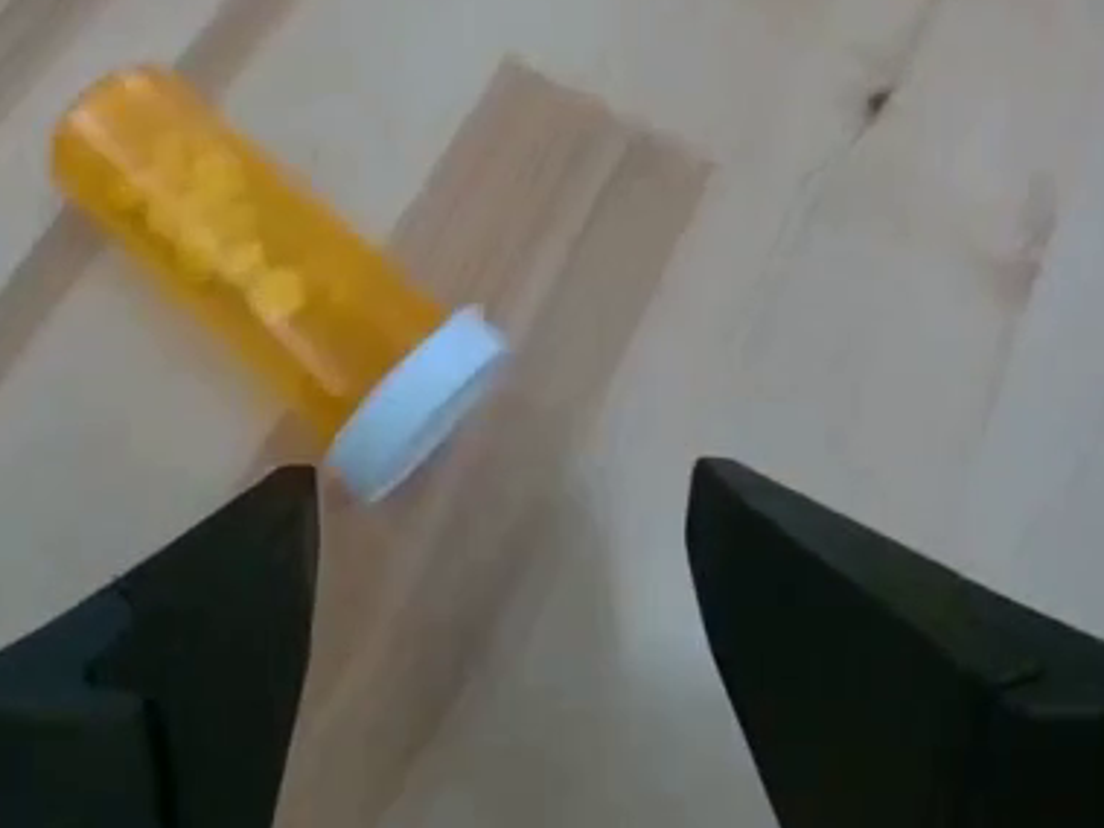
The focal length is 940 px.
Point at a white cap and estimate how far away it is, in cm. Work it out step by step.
Position in the image: (441, 380)
Opposite edges: (342, 479), (494, 327)
Size in pixels = √((494 − 342)² + (479 − 327)²) = 215 px
Real size ≈ 2.7 cm
Distance = focal length × real size / size in pixels = 940 × 2.7 / 215 = 11.8 cm
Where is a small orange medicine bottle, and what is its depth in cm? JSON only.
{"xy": [383, 362], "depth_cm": 11.7}
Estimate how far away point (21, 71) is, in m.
0.147
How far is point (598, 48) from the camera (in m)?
0.156
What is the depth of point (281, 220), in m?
0.124
